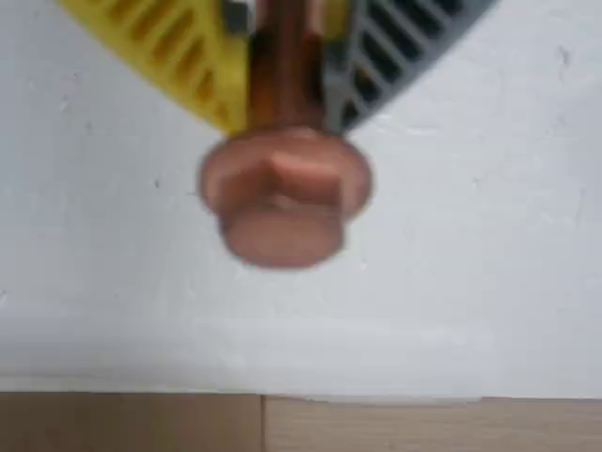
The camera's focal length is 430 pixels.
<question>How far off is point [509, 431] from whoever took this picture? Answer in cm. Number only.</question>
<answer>22.6</answer>
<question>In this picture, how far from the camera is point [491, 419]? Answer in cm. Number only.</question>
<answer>23.0</answer>
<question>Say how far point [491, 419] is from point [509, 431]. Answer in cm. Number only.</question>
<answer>1.0</answer>
